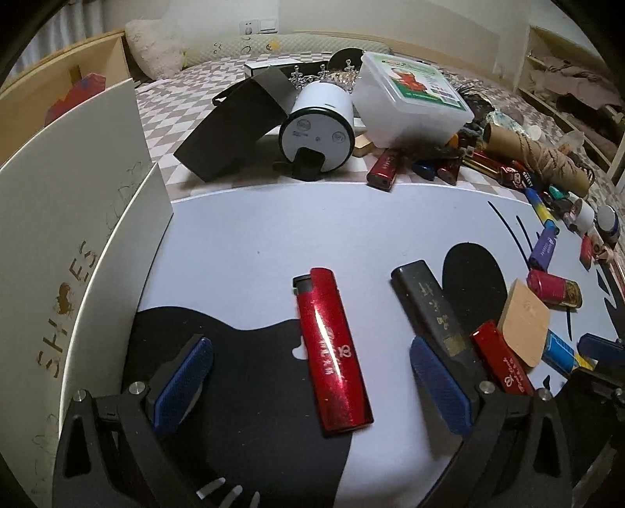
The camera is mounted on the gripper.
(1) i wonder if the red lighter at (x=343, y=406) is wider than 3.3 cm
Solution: no
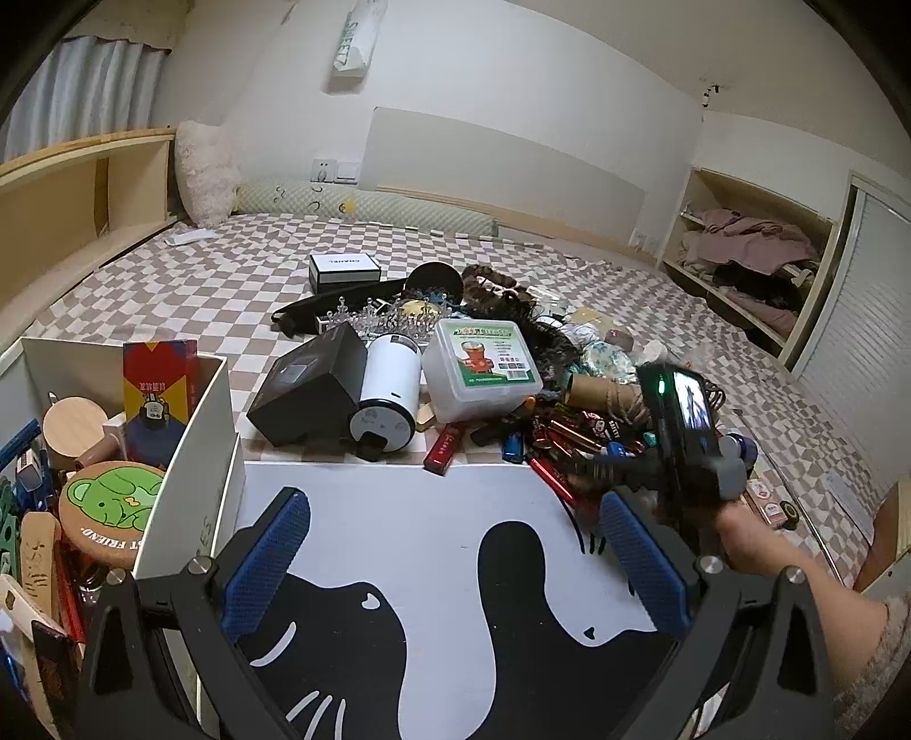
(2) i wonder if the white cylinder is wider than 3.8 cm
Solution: yes
